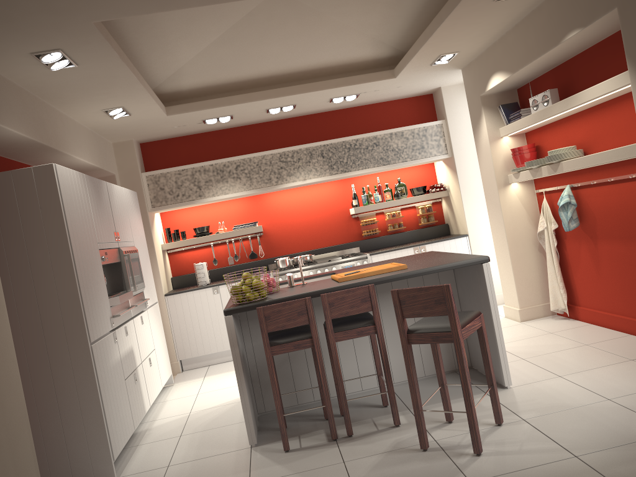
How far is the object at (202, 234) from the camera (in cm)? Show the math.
Edges: (193, 235), (211, 233)
Real size ~ 25.7 cm
Size in pixels = sqrt((211 - 193)**2 + (235 - 233)**2) = 18 px
Focal length ~ 550 px
Distance from the camera = focal length * real size / size in pixels = 550 * 25.7 / 18 = 785.3 cm
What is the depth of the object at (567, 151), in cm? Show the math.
Edges: (548, 152), (582, 149)
Real size ~ 33.1 cm
Size in pixels = sqrt((582 - 548)**2 + (152 - 149)**2) = 34 px
Distance from the camera = focal length * real size / size in pixels = 550 * 33.1 / 34 = 535.4 cm
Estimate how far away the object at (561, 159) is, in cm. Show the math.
Edges: (546, 162), (584, 155)
Real size ~ 36.6 cm
Size in pixels = sqrt((584 - 546)**2 + (162 - 155)**2) = 39 px
Distance from the camera = focal length * real size / size in pixels = 550 * 36.6 / 39 = 516.2 cm
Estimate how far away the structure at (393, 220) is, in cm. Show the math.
Edges: (392, 208), (396, 231)
Real size ~ 34.2 cm
Size in pixels = sqrt((396 - 392)**2 + (231 - 208)**2) = 23 px
Distance from the camera = focal length * real size / size in pixels = 550 * 34.2 / 23 = 817.8 cm
